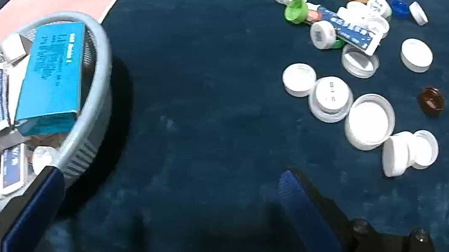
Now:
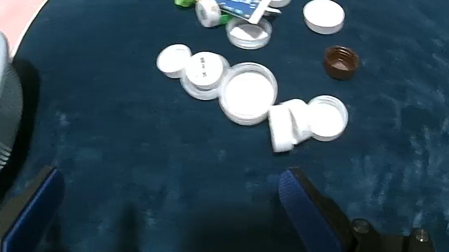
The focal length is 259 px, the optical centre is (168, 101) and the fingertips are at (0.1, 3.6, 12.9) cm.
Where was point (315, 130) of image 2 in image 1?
[417, 160]
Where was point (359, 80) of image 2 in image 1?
[442, 118]
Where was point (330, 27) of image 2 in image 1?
[422, 66]
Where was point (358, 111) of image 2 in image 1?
[441, 145]
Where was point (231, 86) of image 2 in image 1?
[353, 112]
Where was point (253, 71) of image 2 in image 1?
[373, 101]
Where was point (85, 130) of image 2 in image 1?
[200, 140]
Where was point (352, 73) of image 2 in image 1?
[439, 112]
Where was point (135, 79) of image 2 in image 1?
[254, 92]
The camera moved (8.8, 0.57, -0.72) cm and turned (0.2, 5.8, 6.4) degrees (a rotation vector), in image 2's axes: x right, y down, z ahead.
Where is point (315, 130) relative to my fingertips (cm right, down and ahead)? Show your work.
Match in image 1: (417, 160)
Lens distortion: too large to triangulate
Depth: about 15.5 cm
Right of the camera: about 10.1 cm
Down from the camera: about 2.0 cm
From the fingertips = (right, down, depth) - fingertips = (10.1, 2.0, 15.5) - (0.1, 3.6, 12.9) = (10.0, -1.6, 2.6) cm
Would closing now pinch that exact spot? no
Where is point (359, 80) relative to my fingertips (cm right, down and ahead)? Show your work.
Match in image 1: (442, 118)
Lens distortion: too large to triangulate
Depth: about 16.9 cm
Right of the camera: about 15.7 cm
Down from the camera: about -1.7 cm
From the fingertips = (right, down, depth) - fingertips = (15.7, -1.7, 16.9) - (0.1, 3.6, 12.9) = (15.6, -5.3, 4.0) cm
Would closing now pinch that exact spot? no
